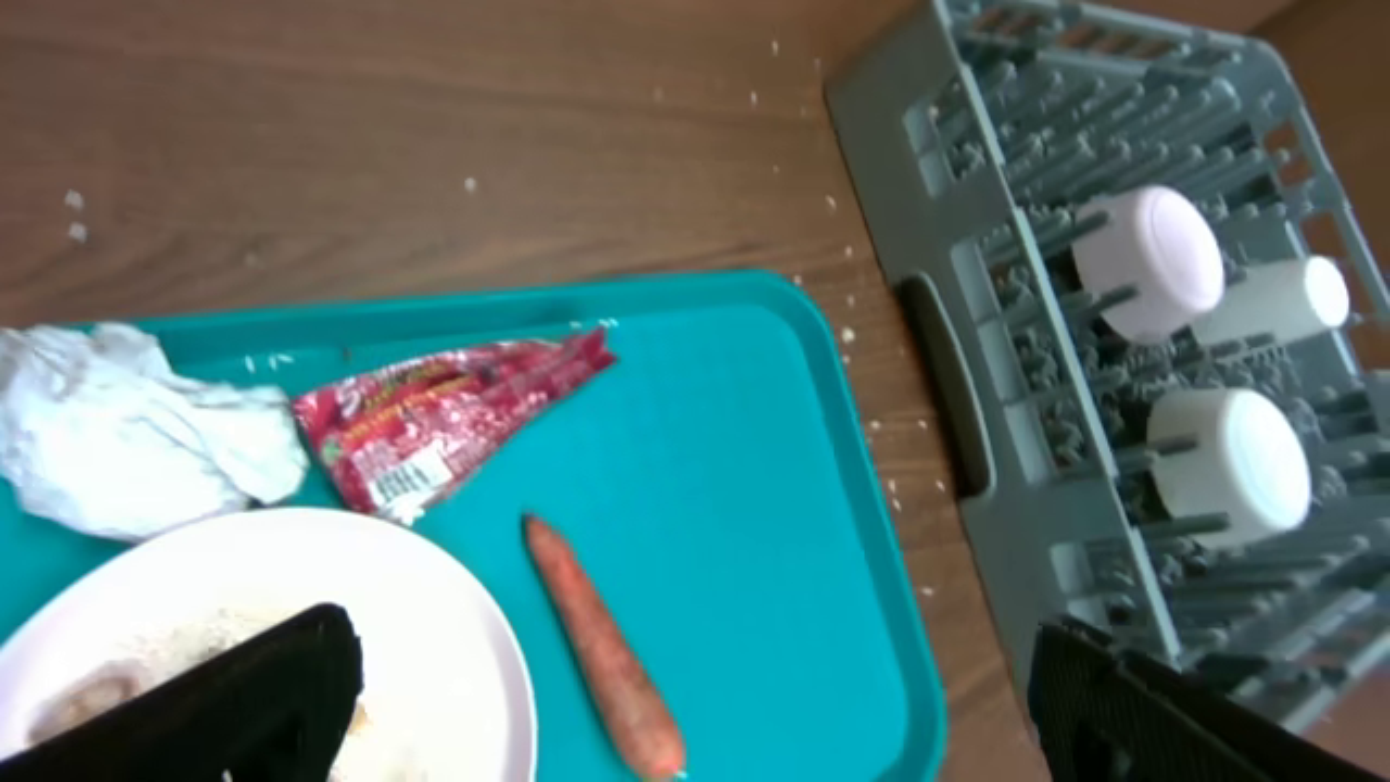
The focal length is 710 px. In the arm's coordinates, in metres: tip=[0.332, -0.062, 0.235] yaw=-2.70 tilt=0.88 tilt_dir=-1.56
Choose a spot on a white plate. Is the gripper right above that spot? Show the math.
White plate: at (283, 561)
Where the gripper would land: (443, 632)
Gap right in the picture ≈ -0.062 m
Gap up in the picture ≈ 0.025 m
Picture right, in the arm's axes = (cos(yaw), sin(yaw)) = (cos(-2.70), sin(-2.70)) = (-0.904, -0.427)
Picture up, in the arm's axes = (-sin(yaw), cos(yaw)) = (0.427, -0.904)
Move = gap right × picture right + gap up × picture up = -0.062 × (-0.904, -0.427) + 0.025 × (0.427, -0.904) = (0.067, 0.004) m
Goal = tip + move = (0.332, -0.062) + (0.067, 0.004) = (0.399, -0.058) m
Length of the move = √(0.067² + 0.004²) = 0.067 m
Lined up (within 0.02 m)? 0.067 ≥ 0.02, so no
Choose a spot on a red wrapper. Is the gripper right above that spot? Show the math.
Red wrapper: at (407, 422)
Where the gripper would land: (443, 632)
Gap right in the picture ≈ -0.026 m
Gap up in the picture ≈ 0.086 m
Picture right, in the arm's axes = (cos(yaw), sin(yaw)) = (cos(-2.70), sin(-2.70)) = (-0.904, -0.427)
Picture up, in the arm's axes = (-sin(yaw), cos(yaw)) = (0.427, -0.904)
Move = gap right × picture right + gap up × picture up = -0.026 × (-0.904, -0.427) + 0.086 × (0.427, -0.904) = (0.060, -0.067) m
Goal = tip + move = (0.332, -0.062) + (0.060, -0.067) = (0.392, -0.129) m
Length of the move = √(0.060² + (-0.067)²) = 0.090 m
Lined up (within 0.02 m)? 0.090 ≥ 0.02, so no
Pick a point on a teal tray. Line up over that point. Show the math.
Teal tray: at (698, 468)
Where the gripper would land: (443, 632)
Gap right in the picture ≈ 0.123 m
Gap up in the picture ≈ 0.085 m
Picture right, in the arm's axes = (cos(yaw), sin(yaw)) = (cos(-2.70), sin(-2.70)) = (-0.904, -0.427)
Picture up, in the arm's axes = (-sin(yaw), cos(yaw)) = (0.427, -0.904)
Move = gap right × picture right + gap up × picture up = 0.123 × (-0.904, -0.427) + 0.085 × (0.427, -0.904) = (-0.075, -0.129) m
Goal = tip + move = (0.332, -0.062) + (-0.075, -0.129) = (0.257, -0.191) m
Length of the move = √((-0.075)² + (-0.129)²) = 0.149 m
Lined up before moving (within 0.02 m)? 0.149 ≥ 0.02, so no
